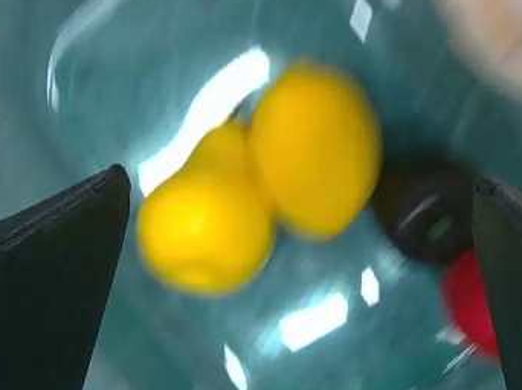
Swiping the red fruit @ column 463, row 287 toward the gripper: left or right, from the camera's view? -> Left.
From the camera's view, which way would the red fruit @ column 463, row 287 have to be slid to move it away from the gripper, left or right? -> Right.
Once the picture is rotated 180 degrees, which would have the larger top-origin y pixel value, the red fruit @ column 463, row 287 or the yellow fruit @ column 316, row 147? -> The yellow fruit.
